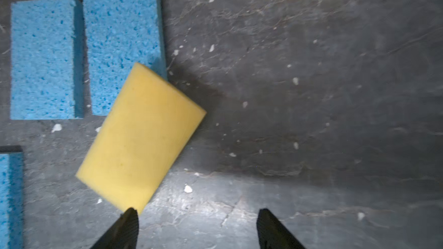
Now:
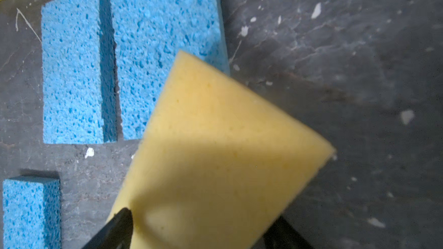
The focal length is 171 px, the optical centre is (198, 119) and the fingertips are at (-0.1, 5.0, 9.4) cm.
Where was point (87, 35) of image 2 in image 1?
[62, 36]
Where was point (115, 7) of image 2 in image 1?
[88, 22]
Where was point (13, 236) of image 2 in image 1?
out of view
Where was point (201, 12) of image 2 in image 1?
[149, 38]
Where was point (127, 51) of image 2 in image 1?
[97, 53]
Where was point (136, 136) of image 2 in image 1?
[102, 112]
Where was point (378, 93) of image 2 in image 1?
[235, 92]
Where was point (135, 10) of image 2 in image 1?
[104, 27]
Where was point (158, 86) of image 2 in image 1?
[120, 80]
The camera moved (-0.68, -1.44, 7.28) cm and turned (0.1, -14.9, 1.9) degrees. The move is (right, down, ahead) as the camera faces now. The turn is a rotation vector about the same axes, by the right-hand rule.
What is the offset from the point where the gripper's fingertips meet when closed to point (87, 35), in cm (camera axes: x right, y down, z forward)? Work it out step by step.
In image 1: (62, 36)
Lens distortion: small
Without the rotation = (62, 36) rotated by (-0.1, 14.9, -1.9) degrees = (121, 52)
Shift in x = 121 - 87 = 34 px
Pixels from centre = 121 - 198 = -77 px
Depth = (focal length * move right - pixels from centre * move ahead) / shift = (171 * (-0.68) - (-77) * 7.28) / 34 = (-116.28 - (-560.56)) / 34 = 444.28 / 34 = 13.1 cm
Right of the camera ≈ -8.5 cm
Down from the camera ≈ -6.1 cm
Offset = (right, down, depth) - fingertips = (-8.5, -6.1, 13.1) - (-0.1, 5.0, 9.4) = (-8.4, -11.1, 3.7) cm
If I closed now, would that point be between the fingertips? no
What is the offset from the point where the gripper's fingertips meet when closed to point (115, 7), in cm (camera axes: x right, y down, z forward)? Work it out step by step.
In image 1: (88, 22)
Lens distortion: small
Without the rotation = (88, 22) rotated by (-0.1, 14.9, -1.9) degrees = (140, 36)
Shift in y = 36 - 7 = 29 px
Pixels from centre = 36 - 119 = -83 px
Depth = (focal length * move down - pixels from centre * move ahead) / shift = (171 * (-1.44) - (-83) * 7.28) / 29 = (-246.24 - (-604.24)) / 29 = 358 / 29 = 12.3 cm
Right of the camera ≈ -5.9 cm
Down from the camera ≈ -7.6 cm
Offset = (right, down, depth) - fingertips = (-5.9, -7.6, 12.3) - (-0.1, 5.0, 9.4) = (-5.8, -12.6, 2.9) cm
If I closed now, would that point be between the fingertips? no
